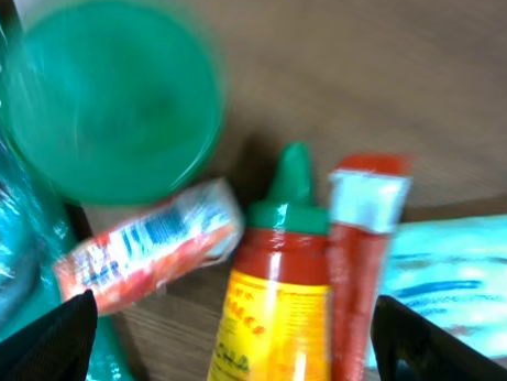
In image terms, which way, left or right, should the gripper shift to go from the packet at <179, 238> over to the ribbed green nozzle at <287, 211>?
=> right
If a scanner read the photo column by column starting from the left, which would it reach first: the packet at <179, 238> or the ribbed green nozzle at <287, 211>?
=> the packet
